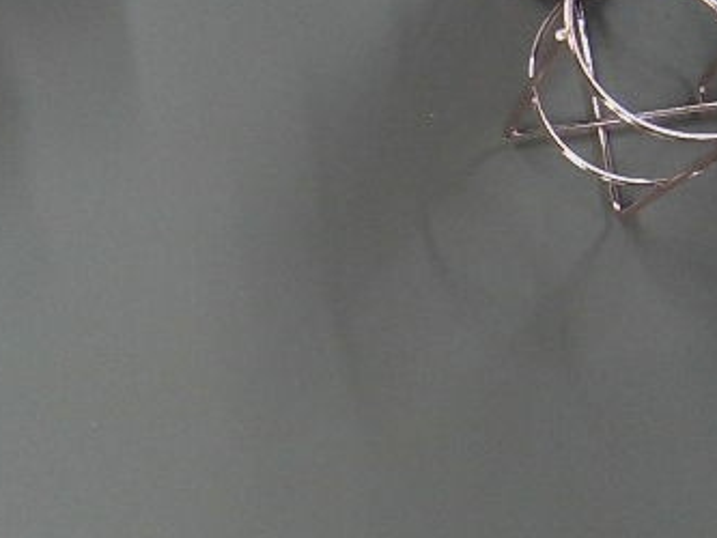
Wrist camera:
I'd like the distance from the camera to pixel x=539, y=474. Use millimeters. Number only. 431
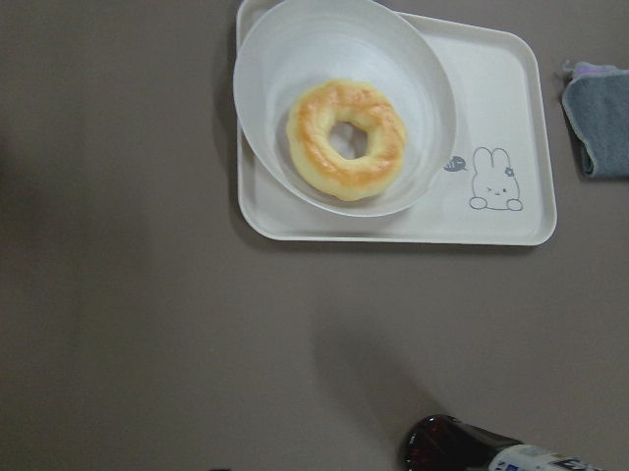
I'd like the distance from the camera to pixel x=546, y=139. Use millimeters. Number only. 454
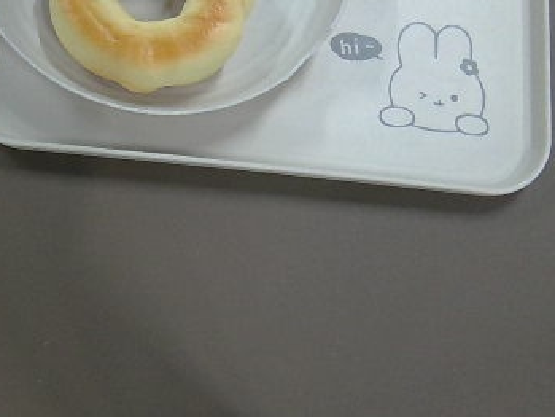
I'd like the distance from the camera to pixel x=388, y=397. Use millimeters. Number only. 367
